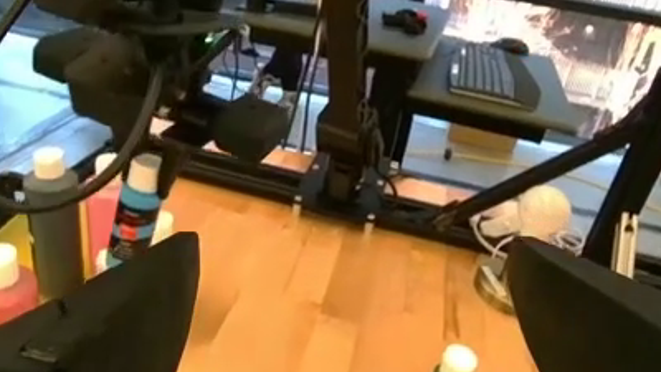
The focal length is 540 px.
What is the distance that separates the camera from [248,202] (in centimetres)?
78.8

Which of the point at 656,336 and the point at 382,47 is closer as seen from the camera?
the point at 656,336

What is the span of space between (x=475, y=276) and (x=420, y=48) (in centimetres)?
64.3

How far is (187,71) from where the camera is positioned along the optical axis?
346mm

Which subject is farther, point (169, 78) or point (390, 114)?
point (390, 114)

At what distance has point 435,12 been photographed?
1.499 m

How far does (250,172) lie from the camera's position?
0.833 meters

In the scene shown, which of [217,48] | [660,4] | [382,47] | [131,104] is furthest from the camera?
[660,4]

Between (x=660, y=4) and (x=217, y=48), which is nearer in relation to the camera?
(x=217, y=48)

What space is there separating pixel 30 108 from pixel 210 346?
2.780 m

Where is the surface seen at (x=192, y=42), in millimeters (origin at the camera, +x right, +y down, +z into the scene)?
(-90, -94, 341)

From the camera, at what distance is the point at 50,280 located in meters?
0.549

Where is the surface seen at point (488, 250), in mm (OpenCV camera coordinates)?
(220, 90, 769)

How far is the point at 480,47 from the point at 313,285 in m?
1.102

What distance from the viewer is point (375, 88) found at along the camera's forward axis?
46.55 inches

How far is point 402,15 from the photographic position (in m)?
1.322

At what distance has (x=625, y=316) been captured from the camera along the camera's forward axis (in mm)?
76

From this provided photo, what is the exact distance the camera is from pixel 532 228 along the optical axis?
0.645 meters

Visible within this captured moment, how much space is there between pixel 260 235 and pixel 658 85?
0.516 m

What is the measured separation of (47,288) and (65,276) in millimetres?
28

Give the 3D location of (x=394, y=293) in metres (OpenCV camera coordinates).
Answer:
(0.076, 0.130, 0.663)

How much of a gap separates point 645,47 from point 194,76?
144.55 inches

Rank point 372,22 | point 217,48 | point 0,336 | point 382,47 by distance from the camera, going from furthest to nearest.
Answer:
point 372,22 → point 382,47 → point 217,48 → point 0,336
